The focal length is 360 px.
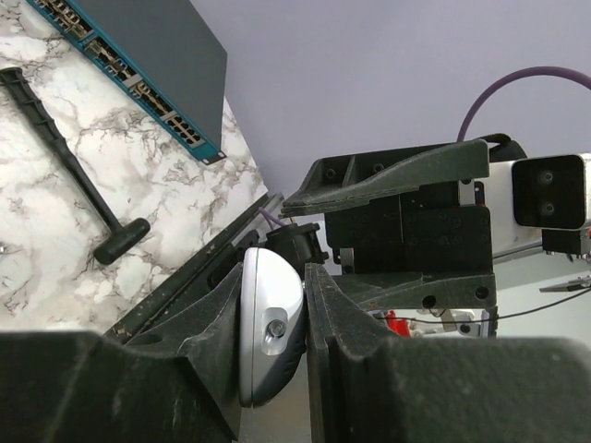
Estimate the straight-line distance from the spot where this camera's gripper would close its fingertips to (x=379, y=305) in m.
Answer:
0.068

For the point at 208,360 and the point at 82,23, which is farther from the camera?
the point at 82,23

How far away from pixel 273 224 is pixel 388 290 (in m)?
0.600

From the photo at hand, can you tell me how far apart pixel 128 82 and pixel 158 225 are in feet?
0.644

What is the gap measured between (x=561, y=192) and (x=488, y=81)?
0.605 metres

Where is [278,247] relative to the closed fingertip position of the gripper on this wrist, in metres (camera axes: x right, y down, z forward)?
(-0.023, 0.014, 0.396)

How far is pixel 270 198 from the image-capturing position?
0.840 meters

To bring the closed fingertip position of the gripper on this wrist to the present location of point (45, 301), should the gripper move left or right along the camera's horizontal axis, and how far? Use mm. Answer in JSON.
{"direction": "left", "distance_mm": 215}

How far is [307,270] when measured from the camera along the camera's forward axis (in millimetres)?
132

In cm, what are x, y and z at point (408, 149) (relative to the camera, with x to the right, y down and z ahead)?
(6.5, -4.5, 21.3)

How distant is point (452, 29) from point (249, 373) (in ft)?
2.541

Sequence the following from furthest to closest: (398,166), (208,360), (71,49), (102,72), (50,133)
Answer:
(102,72) → (71,49) → (50,133) → (398,166) → (208,360)

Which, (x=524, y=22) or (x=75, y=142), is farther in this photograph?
(x=524, y=22)

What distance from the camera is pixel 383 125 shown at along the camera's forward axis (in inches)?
30.32

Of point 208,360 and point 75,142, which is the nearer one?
point 208,360

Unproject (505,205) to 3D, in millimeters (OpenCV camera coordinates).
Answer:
(132, -13, 228)

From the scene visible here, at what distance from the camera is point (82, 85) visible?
42.6 centimetres

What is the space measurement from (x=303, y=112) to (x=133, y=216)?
0.481 meters

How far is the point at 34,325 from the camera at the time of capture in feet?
0.983

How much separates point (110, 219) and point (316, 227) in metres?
0.285

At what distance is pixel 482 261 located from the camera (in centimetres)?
21.8

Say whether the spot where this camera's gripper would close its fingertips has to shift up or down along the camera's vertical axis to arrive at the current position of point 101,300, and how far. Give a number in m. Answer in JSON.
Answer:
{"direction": "down", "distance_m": 0.057}

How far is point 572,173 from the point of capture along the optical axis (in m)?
0.192

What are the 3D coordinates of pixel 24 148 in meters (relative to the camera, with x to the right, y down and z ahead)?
(-0.258, -0.074, 0.338)

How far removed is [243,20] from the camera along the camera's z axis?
75.6 cm

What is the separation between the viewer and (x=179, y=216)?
0.517 metres

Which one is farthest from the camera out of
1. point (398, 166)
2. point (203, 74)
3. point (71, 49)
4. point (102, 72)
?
point (203, 74)
